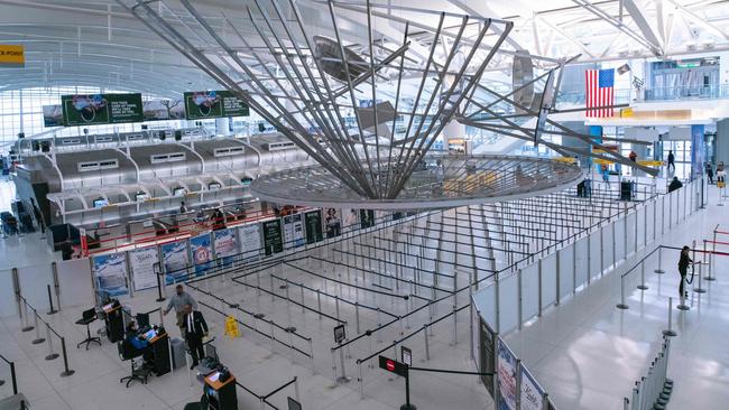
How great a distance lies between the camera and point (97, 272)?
16781 mm

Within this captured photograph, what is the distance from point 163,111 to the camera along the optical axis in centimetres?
3541

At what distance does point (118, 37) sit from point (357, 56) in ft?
70.3

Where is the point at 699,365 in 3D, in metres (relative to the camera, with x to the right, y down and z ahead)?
(6.19, 2.98, 10.94)

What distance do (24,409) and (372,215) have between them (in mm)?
16403

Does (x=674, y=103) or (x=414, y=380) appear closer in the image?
(x=414, y=380)

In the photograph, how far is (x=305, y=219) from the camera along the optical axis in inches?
864

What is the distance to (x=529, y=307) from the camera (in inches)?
529

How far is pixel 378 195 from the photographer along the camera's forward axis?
43.8 feet

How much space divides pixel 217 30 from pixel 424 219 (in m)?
15.4

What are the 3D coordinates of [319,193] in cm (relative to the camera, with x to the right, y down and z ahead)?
(-108, -28, 1411)

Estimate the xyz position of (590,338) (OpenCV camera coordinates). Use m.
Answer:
(4.77, 2.83, 12.47)

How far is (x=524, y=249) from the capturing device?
64.3 feet

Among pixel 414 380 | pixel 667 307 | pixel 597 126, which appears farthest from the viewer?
pixel 597 126

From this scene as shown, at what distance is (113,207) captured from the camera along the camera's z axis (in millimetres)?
28203

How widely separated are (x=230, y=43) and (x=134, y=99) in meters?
6.52

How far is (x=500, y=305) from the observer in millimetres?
12258

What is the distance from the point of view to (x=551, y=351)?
12.0 metres

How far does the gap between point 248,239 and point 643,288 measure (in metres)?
12.3

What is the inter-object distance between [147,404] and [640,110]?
3347 centimetres

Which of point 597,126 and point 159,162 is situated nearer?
point 159,162

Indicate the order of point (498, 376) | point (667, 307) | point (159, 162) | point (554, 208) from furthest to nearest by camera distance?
point (159, 162) > point (554, 208) > point (667, 307) > point (498, 376)

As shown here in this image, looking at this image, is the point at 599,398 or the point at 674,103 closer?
the point at 599,398
